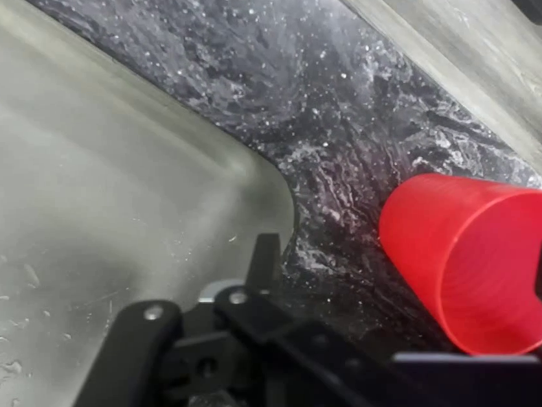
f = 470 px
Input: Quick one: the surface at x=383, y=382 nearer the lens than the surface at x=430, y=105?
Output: yes
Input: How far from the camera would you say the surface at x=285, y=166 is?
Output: 10.0 in
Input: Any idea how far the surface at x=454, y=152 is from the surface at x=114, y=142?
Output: 9.8 in
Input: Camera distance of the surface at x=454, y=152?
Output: 10.5 in
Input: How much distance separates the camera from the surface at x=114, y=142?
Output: 14.7 in
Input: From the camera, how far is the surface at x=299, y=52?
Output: 9.4 in
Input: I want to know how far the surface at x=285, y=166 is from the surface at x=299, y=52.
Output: 2.3 in
